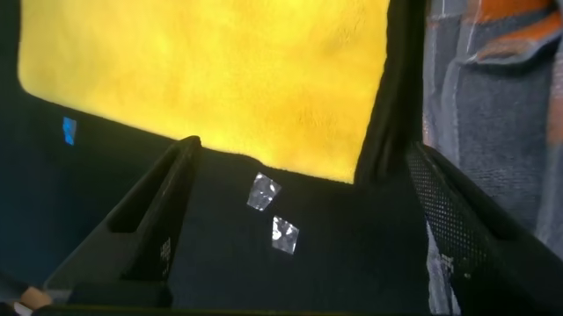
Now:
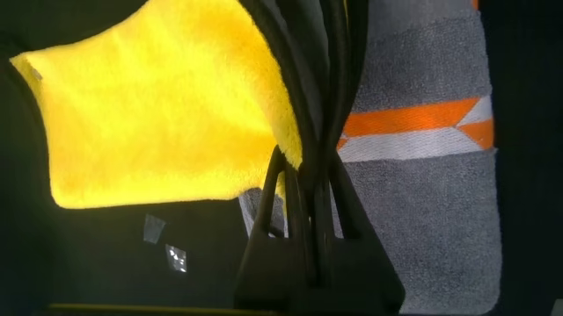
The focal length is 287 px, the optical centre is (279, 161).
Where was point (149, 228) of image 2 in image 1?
[258, 192]
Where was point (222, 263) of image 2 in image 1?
[345, 255]
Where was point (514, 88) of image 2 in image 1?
out of view
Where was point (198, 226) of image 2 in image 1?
[326, 202]
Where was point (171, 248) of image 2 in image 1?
[279, 222]
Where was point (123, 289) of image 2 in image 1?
[204, 257]
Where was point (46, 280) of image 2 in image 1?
hidden
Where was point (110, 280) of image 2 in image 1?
[190, 243]
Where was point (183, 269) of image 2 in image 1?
[288, 251]
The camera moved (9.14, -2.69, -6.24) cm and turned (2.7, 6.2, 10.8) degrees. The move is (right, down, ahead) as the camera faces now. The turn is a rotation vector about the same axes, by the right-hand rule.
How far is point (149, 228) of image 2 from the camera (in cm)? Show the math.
Match in image 1: (258, 192)
Lens distortion: small
Corrected for the turn = (258, 192) rotated by (-2.7, -6.2, -10.8) degrees = (234, 213)
Disparity in x = 234 - 149 = 85 px
Pixels from centre = 234 - 279 = -45 px
Depth = (focal length × move right - pixels from centre × move ahead) / disparity = (287 × 9.14 - (-45) × (-6.24)) / 85 = (2623.18 - 280.8) / 85 = 2342.38 / 85 = 27.6 cm
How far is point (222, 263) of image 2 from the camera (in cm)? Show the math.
Match in image 1: (345, 255)
Lens distortion: small
Corrected for the turn = (345, 255) rotated by (-2.7, -6.2, -10.8) degrees = (331, 257)
Disparity in x = 331 - 222 = 109 px
Pixels from centre = 331 - 279 = 52 px
Depth = (focal length × move right - pixels from centre × move ahead) / disparity = (287 × 9.14 - 52 × (-6.24)) / 109 = (2623.18 - (-324.48)) / 109 = 2947.66 / 109 = 27.0 cm
